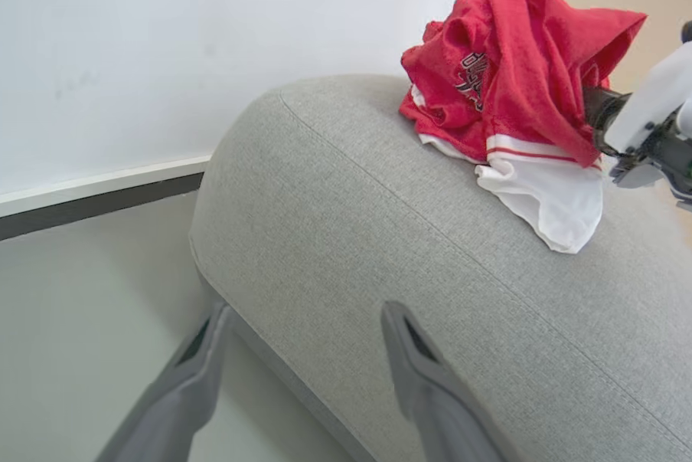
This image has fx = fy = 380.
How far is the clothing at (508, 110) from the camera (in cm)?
32.3
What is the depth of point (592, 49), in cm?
28.0
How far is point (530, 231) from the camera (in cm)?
31.0
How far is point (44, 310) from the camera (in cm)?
46.3
